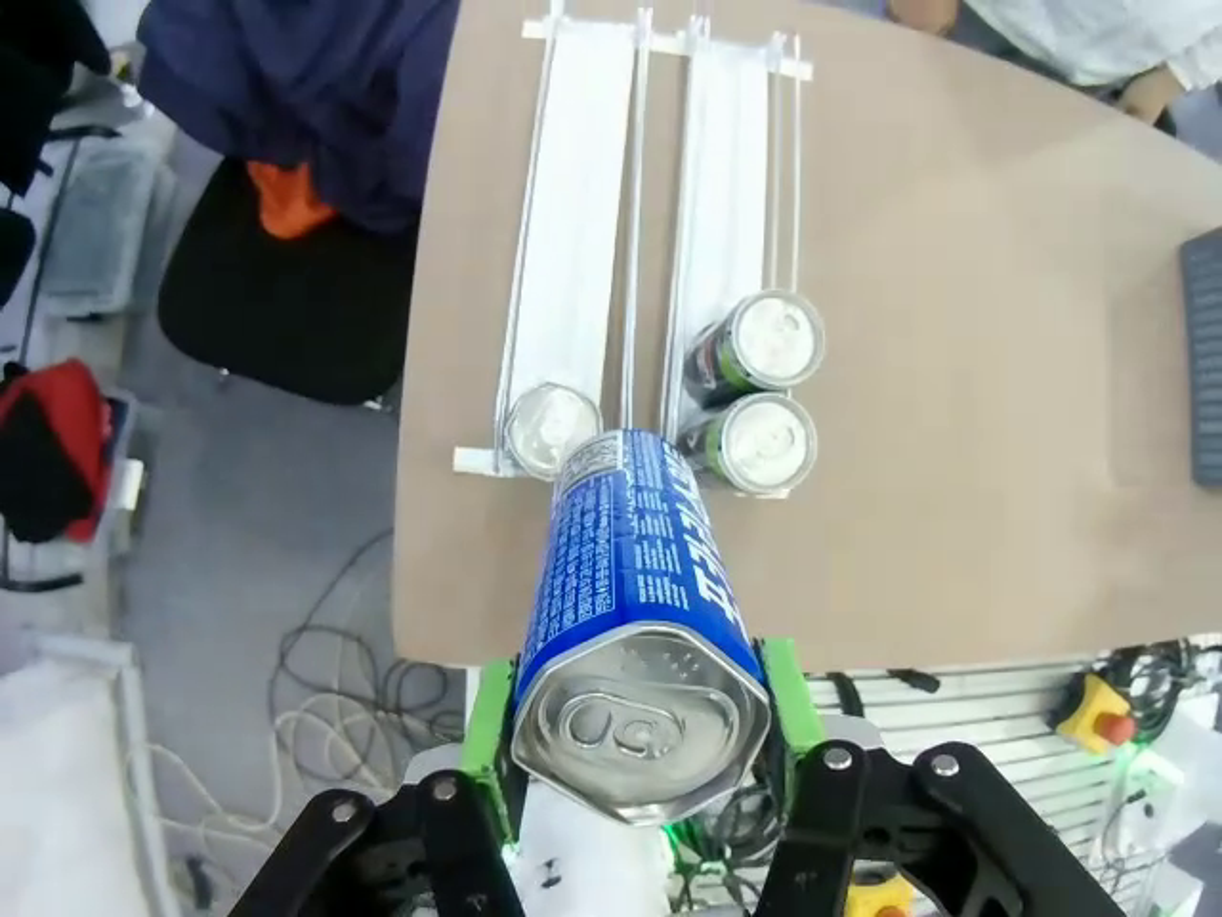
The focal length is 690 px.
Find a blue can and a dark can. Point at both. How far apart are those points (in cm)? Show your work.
Blue can: pixel (642, 715), depth ≈ 12.7 cm
Dark can: pixel (766, 344), depth ≈ 36.5 cm
Difference across the image ≈ 14.4 cm
Depth difference = 36.5 - 12.7 = 23.8 cm
Total distance = √(difference across the image² + depth difference²) = √(14.4² + 23.8²) = 27.8 cm
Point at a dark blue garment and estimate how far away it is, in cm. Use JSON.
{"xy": [329, 85], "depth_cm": 75.2}
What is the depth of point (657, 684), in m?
0.13
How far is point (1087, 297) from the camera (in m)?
0.55
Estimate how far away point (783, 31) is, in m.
0.51
